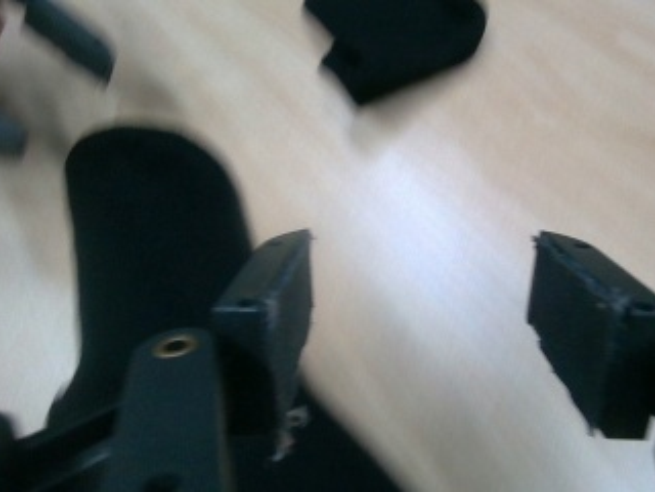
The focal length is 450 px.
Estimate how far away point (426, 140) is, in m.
0.242
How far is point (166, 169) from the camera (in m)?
0.224
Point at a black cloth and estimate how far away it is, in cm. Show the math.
Position in the image: (402, 37)
Edges: (328, 52), (473, 52)
Apparent size = 473 - 328 = 145 px
Physical size ≈ 8.7 cm
Distance from the camera = focal length · physical size / apparent size = 450 · 8.7 / 145 = 27.0 cm
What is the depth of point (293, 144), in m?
0.240
